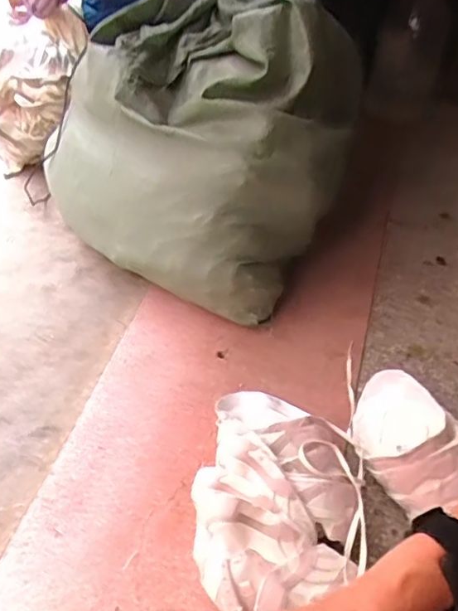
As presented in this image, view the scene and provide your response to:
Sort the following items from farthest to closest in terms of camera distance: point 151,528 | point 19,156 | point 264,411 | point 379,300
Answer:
point 19,156
point 379,300
point 264,411
point 151,528

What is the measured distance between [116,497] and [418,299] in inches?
32.73

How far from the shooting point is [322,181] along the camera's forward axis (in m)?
1.279

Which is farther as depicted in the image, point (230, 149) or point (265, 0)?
point (265, 0)

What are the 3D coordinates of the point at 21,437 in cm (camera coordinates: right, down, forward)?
(-40.9, 25.9, 108.7)

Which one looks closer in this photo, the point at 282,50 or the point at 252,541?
the point at 252,541

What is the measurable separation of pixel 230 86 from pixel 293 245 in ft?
1.167

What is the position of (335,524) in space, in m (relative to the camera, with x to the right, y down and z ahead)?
(0.158, 0.326, 0.833)

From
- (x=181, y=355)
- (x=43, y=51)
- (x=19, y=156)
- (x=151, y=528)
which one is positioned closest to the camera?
(x=151, y=528)

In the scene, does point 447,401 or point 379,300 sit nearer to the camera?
point 447,401

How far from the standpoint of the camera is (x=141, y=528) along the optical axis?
93.8cm

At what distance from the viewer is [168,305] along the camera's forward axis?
131.9 cm

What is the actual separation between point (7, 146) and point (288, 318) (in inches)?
39.11

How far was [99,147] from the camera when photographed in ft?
4.003

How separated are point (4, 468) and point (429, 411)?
0.790 metres

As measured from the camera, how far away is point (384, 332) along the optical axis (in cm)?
126.6

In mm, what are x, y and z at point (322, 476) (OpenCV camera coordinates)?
(145, 264, 867)

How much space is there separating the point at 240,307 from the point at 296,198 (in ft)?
0.851

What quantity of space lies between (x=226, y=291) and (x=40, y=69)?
81.9 cm

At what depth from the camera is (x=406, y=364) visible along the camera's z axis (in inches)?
47.10

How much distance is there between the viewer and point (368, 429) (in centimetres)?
105.0

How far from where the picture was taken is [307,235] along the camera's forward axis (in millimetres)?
1278

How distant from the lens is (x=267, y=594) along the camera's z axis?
69.3 cm
